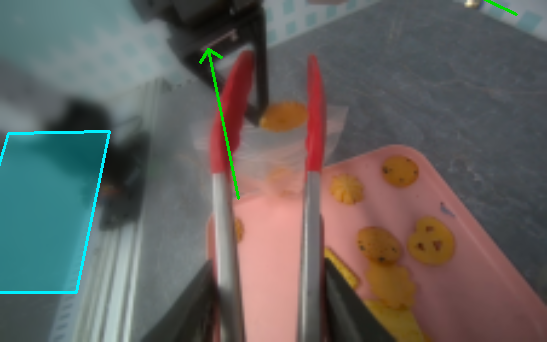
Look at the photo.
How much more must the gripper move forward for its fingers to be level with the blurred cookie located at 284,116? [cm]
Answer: 11.5cm
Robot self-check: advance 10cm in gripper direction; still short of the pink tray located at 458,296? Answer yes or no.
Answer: no
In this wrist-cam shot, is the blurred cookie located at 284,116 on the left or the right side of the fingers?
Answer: right
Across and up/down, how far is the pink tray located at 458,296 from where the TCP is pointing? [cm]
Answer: right: 18.2cm and down: 10.0cm
